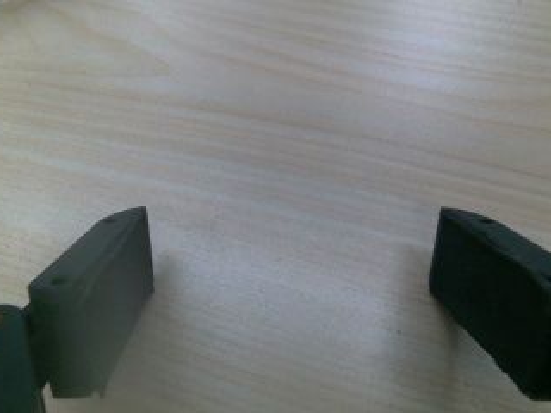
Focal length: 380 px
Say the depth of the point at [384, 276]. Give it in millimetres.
110
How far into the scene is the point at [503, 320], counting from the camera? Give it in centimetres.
7.2
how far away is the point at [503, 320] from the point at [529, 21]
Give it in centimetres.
15.1
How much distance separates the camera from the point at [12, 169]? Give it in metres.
0.120
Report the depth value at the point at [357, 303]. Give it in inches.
4.2
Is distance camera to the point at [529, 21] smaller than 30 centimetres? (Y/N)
Y
